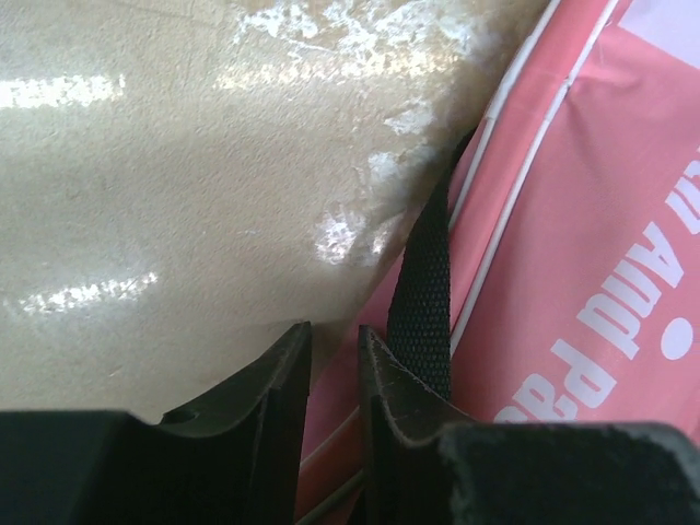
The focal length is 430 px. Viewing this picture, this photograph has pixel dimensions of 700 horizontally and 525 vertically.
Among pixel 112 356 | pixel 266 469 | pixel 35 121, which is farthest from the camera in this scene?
pixel 112 356

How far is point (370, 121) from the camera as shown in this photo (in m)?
0.128

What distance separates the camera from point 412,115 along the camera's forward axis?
13.1cm

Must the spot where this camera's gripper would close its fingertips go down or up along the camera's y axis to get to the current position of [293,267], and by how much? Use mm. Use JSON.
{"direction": "up", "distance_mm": 24}

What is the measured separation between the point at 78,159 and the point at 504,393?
0.139m

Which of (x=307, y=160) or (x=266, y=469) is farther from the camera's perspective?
(x=307, y=160)

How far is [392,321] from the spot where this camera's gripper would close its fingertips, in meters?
0.026

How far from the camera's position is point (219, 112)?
117mm

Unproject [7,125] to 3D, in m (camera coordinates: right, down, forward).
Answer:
(-0.088, -0.035, 0.106)

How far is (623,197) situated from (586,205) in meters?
0.012

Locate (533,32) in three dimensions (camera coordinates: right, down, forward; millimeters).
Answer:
(53, -70, 127)

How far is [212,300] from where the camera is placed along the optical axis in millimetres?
132

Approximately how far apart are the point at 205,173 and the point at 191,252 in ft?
0.077

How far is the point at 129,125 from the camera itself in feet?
0.370

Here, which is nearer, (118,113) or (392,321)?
(118,113)

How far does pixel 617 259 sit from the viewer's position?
132 millimetres

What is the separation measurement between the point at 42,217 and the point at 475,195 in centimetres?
12.2

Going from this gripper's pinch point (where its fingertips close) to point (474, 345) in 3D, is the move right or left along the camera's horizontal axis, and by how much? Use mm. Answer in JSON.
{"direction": "right", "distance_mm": 45}

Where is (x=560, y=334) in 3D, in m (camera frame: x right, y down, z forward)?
(0.063, 0.021, 0.131)

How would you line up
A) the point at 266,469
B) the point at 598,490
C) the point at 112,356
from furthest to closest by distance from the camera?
the point at 112,356
the point at 266,469
the point at 598,490

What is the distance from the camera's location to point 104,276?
12.2 centimetres

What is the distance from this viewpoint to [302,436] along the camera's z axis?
139 mm

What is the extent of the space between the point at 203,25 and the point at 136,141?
35mm

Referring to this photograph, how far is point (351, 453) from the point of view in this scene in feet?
0.446

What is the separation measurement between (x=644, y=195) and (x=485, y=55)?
66mm

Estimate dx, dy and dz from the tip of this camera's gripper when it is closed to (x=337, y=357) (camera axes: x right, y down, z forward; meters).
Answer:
(0.002, 0.006, -0.006)

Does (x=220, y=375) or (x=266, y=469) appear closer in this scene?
(x=266, y=469)
